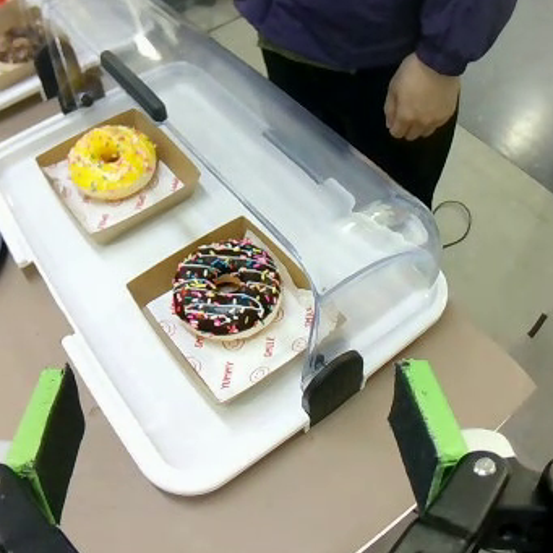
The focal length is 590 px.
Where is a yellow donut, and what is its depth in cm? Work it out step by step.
Location: (112, 159)
Edge pixels: (68, 162), (156, 162)
Apparent size = 156 − 68 = 88 px
Real size ≈ 9.4 cm
Depth = focal length × real size / apparent size = 590 × 9.4 / 88 = 63.0 cm
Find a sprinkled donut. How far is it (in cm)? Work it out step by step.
Location: (227, 292)
Edge pixels: (174, 289), (281, 289)
Apparent size = 281 − 174 = 107 px
Real size ≈ 9.0 cm
Depth = focal length × real size / apparent size = 590 × 9.0 / 107 = 49.6 cm
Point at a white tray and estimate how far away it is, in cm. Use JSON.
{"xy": [192, 443], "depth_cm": 42.9}
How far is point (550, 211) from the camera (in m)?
1.745
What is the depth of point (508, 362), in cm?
47.7
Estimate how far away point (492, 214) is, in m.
1.744
